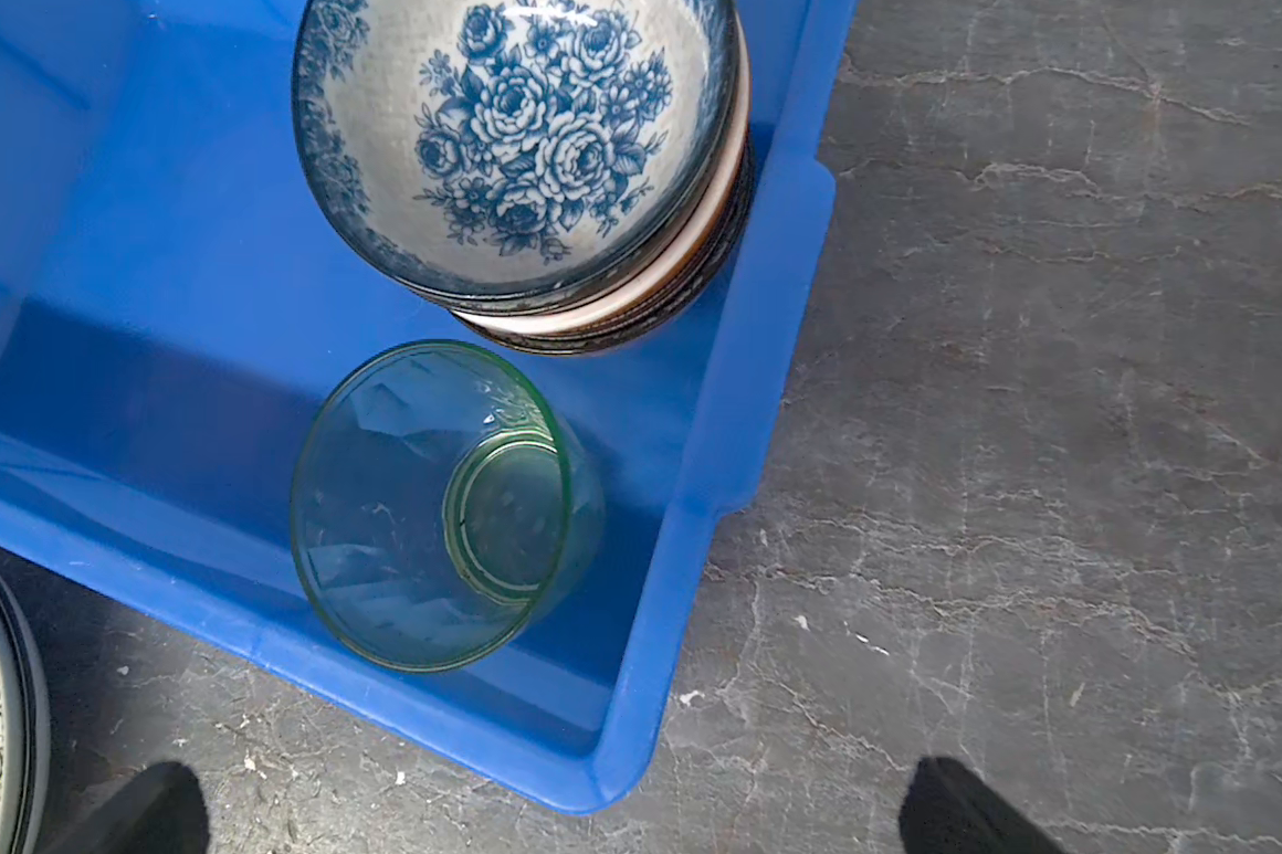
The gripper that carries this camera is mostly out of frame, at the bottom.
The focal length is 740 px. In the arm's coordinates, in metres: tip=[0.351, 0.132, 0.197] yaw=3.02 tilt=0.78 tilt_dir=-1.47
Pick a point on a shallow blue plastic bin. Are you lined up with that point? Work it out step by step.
Shallow blue plastic bin: pixel (59, 307)
Spot straight below the gripper: (624, 727)
Error right in the image ≈ -0.282 m
Error up in the image ≈ 0.161 m
Image right, in the arm's axes = (cos(yaw), sin(yaw)) = (cos(3.02), sin(3.02)) = (-0.993, 0.121)
Image up, in the arm's axes = (-sin(yaw), cos(yaw)) = (-0.121, -0.993)
Move = error right · image right + error up · image up = -0.282 · (-0.993, 0.121) + 0.161 · (-0.121, -0.993) = (0.261, -0.194) m
New position = tip + move = (0.351, 0.132) + (0.261, -0.194) = (0.612, -0.062) m
Distance to move = √(0.261² + (-0.194)²) = 0.325 m
Lined up (within 0.02 m)? 0.325 ≥ 0.02, so no
